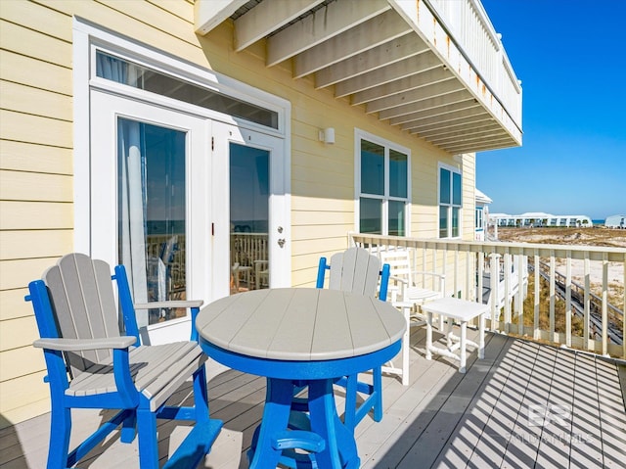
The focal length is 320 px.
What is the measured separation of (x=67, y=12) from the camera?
6.53 feet

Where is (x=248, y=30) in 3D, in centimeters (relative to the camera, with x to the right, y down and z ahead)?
(-54, -173, 274)

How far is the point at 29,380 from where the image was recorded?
1.94 meters

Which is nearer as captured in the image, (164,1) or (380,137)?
(164,1)

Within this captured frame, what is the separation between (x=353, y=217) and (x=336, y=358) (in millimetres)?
3560

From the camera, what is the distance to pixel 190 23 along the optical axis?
2.59m

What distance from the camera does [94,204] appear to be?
2.13 meters

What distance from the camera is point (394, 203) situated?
17.7 ft

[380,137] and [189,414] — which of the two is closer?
[189,414]

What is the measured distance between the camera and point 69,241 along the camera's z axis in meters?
2.05

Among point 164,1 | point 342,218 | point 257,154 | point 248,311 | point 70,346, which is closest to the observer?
point 70,346

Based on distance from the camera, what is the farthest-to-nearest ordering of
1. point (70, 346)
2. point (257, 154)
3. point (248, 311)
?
point (257, 154)
point (248, 311)
point (70, 346)

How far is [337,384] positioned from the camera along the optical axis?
2.06 meters

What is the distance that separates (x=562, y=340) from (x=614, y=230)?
32595mm

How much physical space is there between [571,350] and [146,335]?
3710 mm

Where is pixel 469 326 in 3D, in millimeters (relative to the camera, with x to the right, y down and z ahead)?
(1781, 1050, 3688)

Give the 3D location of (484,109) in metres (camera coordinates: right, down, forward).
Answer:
(2.29, -1.67, 4.30)

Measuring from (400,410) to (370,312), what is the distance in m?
0.96

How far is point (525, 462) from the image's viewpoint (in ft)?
5.17

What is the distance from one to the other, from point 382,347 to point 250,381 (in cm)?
162

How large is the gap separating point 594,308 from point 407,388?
13.0 metres

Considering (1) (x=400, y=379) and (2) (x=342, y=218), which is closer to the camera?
(1) (x=400, y=379)

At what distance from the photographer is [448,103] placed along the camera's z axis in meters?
4.12
